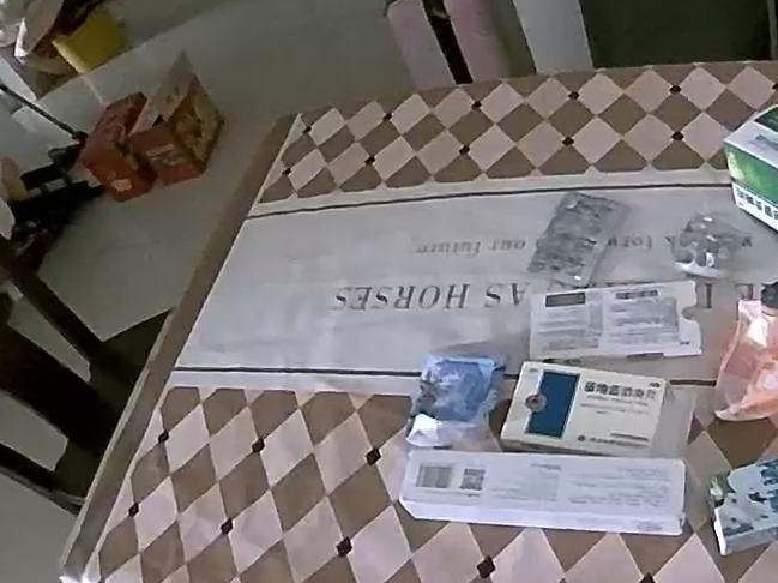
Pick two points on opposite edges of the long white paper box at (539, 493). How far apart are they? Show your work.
Physical size ~ 5.7 cm
Opposite edges: (538, 528), (541, 453)
Apparent size = sqrt((541 - 538)**2 + (528 - 453)**2) = 75 px
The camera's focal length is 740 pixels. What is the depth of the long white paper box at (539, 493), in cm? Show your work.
Distance = focal length * physical size / apparent size = 740 * 5.7 / 75 = 56.2 cm
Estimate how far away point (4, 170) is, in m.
2.318
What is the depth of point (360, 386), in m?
0.666
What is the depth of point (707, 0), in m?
1.080
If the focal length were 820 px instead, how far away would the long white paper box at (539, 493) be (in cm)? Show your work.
Distance = focal length * physical size / apparent size = 820 * 5.7 / 75 = 62.3 cm
